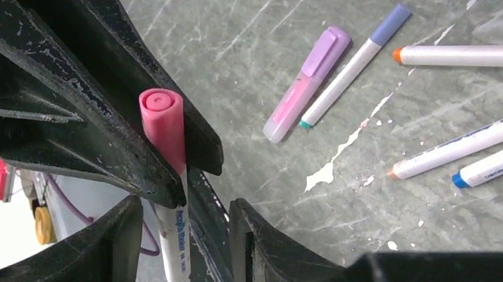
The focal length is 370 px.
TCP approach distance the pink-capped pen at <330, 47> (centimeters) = 18.7
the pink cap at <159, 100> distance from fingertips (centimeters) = 5.5
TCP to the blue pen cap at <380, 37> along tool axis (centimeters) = 17.1
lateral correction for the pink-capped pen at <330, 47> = right
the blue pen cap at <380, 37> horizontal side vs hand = right
